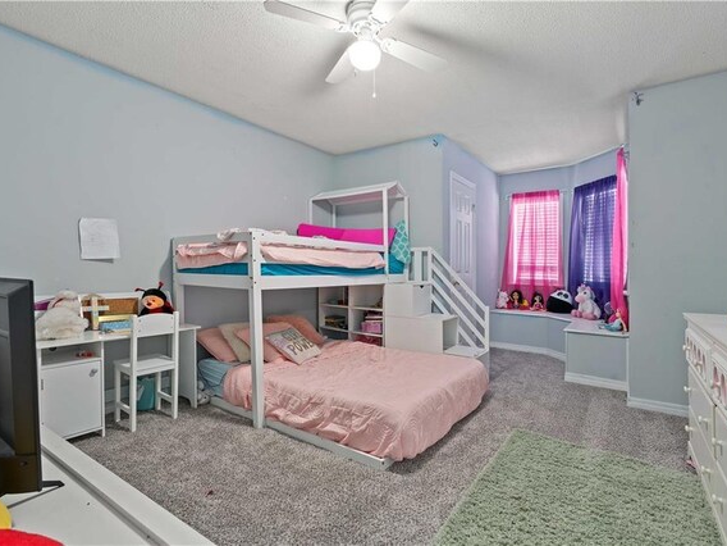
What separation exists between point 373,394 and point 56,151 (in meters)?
2.62

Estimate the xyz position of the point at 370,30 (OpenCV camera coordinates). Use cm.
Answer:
(4, -134, 211)

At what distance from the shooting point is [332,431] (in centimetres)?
225

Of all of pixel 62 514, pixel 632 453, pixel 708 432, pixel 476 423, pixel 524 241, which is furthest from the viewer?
pixel 524 241

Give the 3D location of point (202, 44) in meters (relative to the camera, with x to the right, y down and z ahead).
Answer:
(-1.03, -1.47, 2.48)

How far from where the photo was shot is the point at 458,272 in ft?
14.9

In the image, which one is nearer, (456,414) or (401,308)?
(456,414)

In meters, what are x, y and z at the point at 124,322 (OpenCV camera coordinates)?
(-1.63, 0.34, 2.66)

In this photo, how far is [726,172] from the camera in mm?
2626

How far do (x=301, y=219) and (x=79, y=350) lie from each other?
7.94 ft

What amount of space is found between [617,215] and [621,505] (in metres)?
3.28

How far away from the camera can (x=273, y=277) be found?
2.70m

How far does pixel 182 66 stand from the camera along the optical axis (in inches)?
108

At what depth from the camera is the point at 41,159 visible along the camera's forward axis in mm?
2546

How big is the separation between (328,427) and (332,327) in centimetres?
215

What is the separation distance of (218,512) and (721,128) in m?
3.95

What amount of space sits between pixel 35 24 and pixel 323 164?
2784 mm

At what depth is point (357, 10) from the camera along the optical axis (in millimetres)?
2047

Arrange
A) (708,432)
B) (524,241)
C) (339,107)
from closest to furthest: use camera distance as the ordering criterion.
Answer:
(708,432) < (339,107) < (524,241)

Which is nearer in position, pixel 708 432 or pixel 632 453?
pixel 708 432

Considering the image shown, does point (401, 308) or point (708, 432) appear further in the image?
point (401, 308)

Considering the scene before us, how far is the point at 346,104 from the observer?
10.9ft

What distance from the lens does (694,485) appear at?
1.87m
